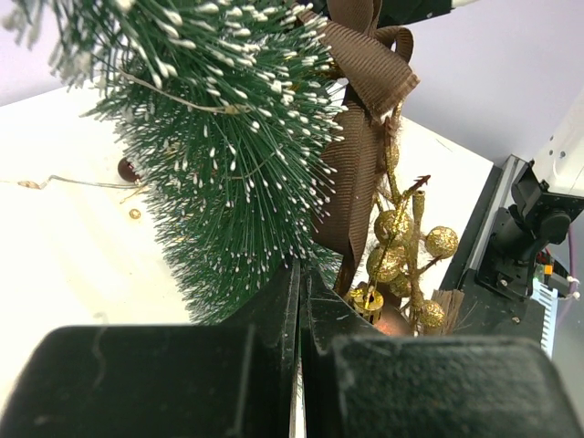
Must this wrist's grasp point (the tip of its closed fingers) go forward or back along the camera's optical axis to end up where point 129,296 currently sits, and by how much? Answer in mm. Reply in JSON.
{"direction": "forward", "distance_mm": 248}

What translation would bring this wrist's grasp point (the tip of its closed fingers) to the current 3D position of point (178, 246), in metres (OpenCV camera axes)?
(-0.054, -0.007, 0.009)

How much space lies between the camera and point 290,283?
0.361 feet

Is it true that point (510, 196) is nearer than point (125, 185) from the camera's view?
No

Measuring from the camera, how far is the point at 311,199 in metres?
0.124

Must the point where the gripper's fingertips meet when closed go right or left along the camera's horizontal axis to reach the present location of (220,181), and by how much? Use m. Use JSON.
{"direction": "left", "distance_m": 0.028}

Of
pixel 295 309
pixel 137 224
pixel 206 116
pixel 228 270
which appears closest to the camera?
pixel 295 309

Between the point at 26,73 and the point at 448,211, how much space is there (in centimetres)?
74.1

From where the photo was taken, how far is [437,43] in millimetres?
734

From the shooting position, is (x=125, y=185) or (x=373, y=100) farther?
(x=125, y=185)

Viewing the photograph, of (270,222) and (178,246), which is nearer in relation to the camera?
(270,222)

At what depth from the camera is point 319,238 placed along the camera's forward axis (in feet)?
0.437

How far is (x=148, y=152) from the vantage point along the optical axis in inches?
5.29

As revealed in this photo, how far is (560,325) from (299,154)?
542mm

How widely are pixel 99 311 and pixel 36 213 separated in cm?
17.2

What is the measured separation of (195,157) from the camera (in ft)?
0.412

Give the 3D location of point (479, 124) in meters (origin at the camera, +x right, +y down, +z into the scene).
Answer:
(0.403, -0.210, 0.780)

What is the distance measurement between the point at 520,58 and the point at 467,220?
337mm

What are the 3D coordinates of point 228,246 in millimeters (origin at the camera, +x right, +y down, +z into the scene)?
(-27, 11, 143)

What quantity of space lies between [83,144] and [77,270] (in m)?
0.235

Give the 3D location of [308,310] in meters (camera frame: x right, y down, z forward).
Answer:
(0.003, 0.023, 0.088)

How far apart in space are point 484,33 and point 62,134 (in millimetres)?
770

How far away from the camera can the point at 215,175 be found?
5.01 inches

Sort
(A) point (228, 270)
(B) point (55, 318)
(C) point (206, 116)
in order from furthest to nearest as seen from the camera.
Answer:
(B) point (55, 318) → (A) point (228, 270) → (C) point (206, 116)

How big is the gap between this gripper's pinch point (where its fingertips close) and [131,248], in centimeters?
35.3

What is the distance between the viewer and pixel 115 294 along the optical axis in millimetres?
395

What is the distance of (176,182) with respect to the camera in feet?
0.452
